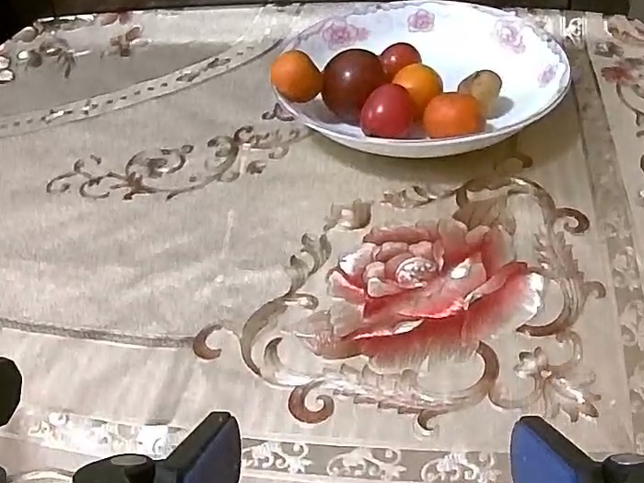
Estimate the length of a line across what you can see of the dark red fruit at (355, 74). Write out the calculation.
Physical span ≈ 4.2 cm
Edge pixels: (330, 110), (371, 52)
Span in pixels = √((371 - 330)² + (110 - 52)²) = 71 px
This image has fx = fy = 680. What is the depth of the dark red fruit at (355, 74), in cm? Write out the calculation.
Depth = focal length × physical span / span in pixels = 680 × 4.2 / 71 = 40.2 cm
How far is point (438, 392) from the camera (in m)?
0.27
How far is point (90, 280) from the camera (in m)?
0.33
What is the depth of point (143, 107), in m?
0.44
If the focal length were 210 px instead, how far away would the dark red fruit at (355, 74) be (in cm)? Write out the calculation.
Depth = focal length × physical span / span in pixels = 210 × 4.2 / 71 = 12.4 cm
